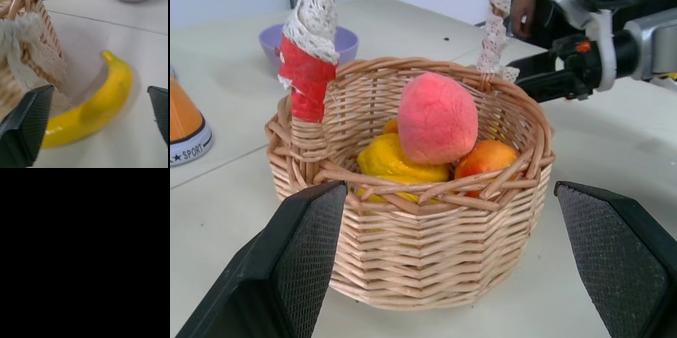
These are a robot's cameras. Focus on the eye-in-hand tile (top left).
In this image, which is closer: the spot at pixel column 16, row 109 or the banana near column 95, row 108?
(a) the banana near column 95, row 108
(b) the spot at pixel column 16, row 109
b
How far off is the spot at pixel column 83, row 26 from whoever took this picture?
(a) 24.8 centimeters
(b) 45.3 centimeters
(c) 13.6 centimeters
a
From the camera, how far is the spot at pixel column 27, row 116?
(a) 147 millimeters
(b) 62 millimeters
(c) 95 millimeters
b
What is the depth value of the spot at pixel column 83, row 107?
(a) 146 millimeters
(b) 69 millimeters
a
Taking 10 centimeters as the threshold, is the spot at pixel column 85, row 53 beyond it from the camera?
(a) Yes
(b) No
a
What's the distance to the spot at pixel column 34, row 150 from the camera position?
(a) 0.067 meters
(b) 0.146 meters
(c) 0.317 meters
a
